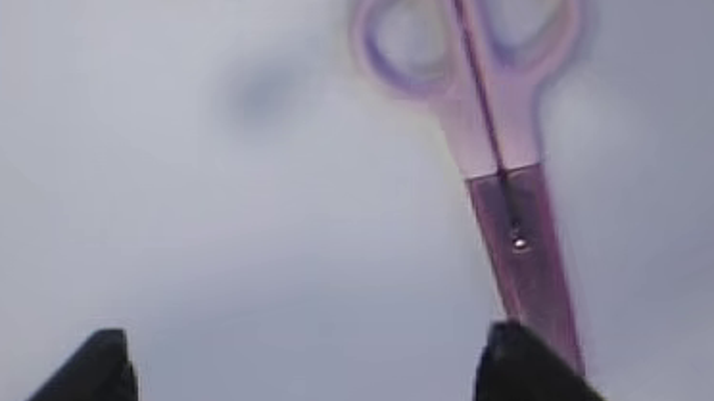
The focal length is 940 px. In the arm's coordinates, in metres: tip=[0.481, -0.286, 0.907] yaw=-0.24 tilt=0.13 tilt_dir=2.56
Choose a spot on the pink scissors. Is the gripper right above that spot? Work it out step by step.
Pink scissors: pixel (482, 91)
Going straight down, the gripper lands at: (351, 82)
Error right in the picture ~ 0.031 m
Error up in the picture ~ -0.001 m
Picture right, in the arm's axes = (cos(yaw), sin(yaw)) = (cos(-0.24), sin(-0.24)) = (0.971, -0.238)
Picture up, in the arm's axes = (-sin(yaw), cos(yaw)) = (0.238, 0.971)
Move = error right * picture right + error up * picture up = 0.031 * (0.971, -0.238) + (-0.001) * (0.238, 0.971) = (0.030, -0.008) m
New position = tip + move = (0.481, -0.286) + (0.030, -0.008) = (0.511, -0.294) m
Length of the move = sqrt(0.030**2 + (-0.008)**2) = 0.031 m
Lined up (within 0.02 m)? 0.031 >= 0.02, so no
